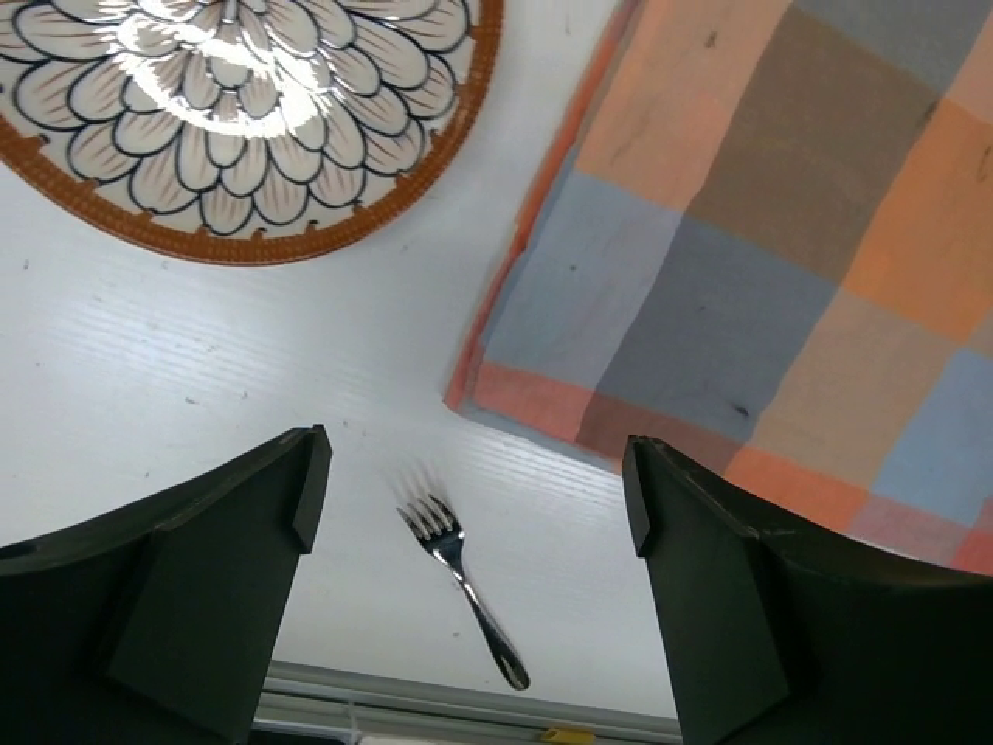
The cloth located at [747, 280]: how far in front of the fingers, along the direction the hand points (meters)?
0.164m or so.
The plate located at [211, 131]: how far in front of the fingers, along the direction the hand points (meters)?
0.154m or so.
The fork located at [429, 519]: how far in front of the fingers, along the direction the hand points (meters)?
0.080m or so.
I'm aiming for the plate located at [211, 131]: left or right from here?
Left!
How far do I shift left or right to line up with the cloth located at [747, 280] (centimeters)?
Roughly 13.8cm to the right for the cloth located at [747, 280].
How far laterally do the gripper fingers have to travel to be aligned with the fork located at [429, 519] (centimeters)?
For the fork located at [429, 519]: 3.4cm to the left.
